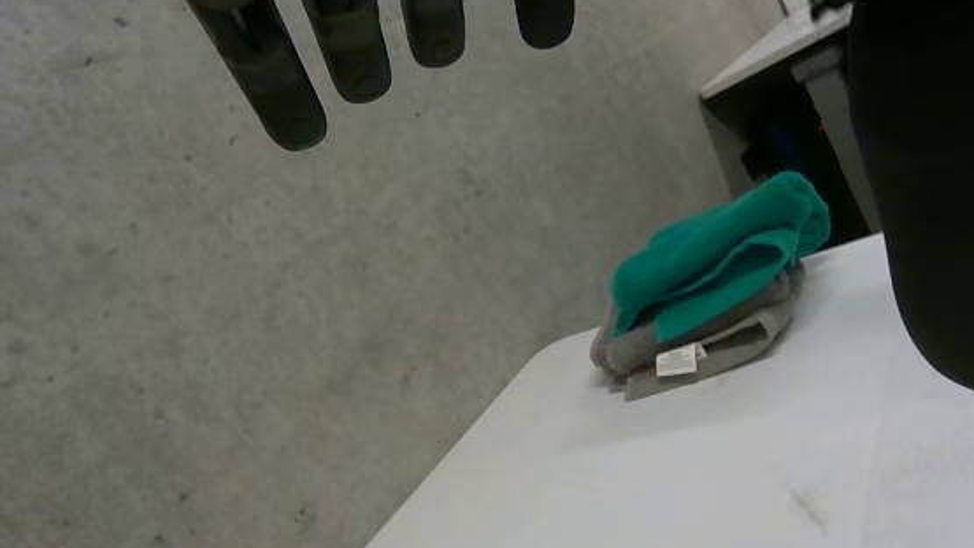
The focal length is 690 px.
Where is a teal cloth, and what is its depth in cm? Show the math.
Location: (715, 259)
Edge pixels: (618, 312), (822, 198)
Size in the image = sqrt((822 - 618)^2 + (312 - 198)^2) = 234 px
Real size: about 22.0 cm
Distance = focal length * real size / size in the image = 690 * 22.0 / 234 = 64.9 cm
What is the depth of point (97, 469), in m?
0.585
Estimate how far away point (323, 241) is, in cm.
81.5
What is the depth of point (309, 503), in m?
0.716
